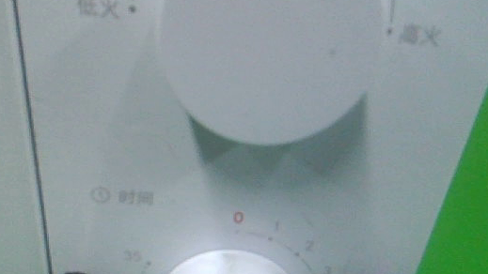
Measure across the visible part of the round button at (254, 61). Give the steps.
True span ≈ 3.5 cm
Edges: (161, 61), (374, 61)
Span in the image = 374 - 161 = 213 px
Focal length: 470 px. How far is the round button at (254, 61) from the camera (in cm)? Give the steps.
Distance from the camera = focal length * true span / span in the image = 470 * 3.5 / 213 = 7.7 cm
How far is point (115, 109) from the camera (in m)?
0.098
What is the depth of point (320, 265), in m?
0.118
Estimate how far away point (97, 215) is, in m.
0.110
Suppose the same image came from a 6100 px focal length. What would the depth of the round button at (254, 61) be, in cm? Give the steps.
Distance from the camera = focal length * true span / span in the image = 6100 * 3.5 / 213 = 100.2 cm
